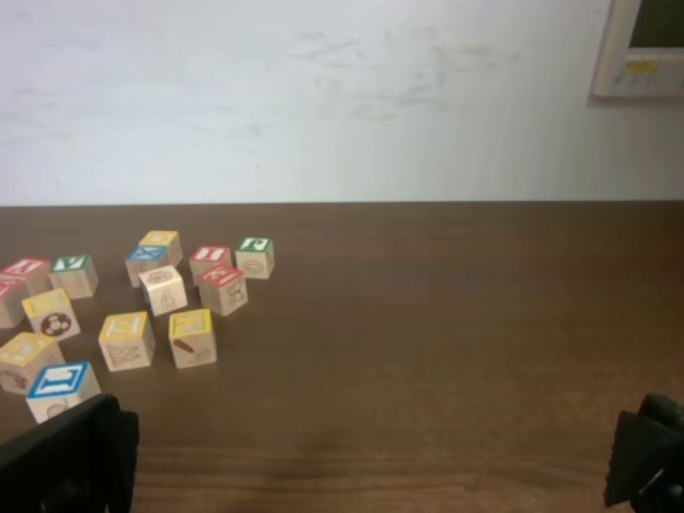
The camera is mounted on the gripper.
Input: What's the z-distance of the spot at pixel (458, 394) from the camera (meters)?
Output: 0.330 meters
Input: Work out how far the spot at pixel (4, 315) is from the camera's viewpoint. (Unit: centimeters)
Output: 39.3 centimeters
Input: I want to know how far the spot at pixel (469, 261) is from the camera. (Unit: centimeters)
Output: 49.7 centimeters
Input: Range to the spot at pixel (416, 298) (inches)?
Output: 17.1 inches
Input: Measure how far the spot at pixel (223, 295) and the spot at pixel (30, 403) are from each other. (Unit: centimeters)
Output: 15.6 centimeters
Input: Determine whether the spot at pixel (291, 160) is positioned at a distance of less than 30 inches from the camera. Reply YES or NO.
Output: YES
